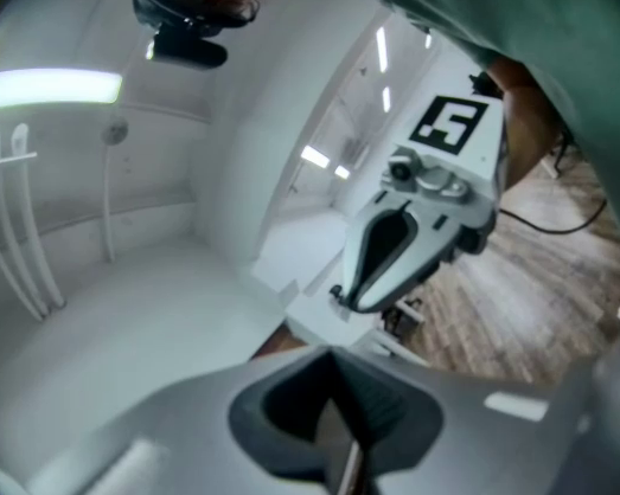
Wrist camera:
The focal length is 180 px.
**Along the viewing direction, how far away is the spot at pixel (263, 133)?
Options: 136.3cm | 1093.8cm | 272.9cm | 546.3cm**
136.3cm

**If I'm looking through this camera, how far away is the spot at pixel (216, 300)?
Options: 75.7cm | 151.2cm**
151.2cm

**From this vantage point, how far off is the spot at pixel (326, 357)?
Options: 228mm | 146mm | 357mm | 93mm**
93mm

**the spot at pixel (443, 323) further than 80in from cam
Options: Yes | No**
No

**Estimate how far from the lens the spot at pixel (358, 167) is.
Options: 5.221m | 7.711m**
5.221m

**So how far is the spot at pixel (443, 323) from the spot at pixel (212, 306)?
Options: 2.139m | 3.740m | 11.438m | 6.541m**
2.139m

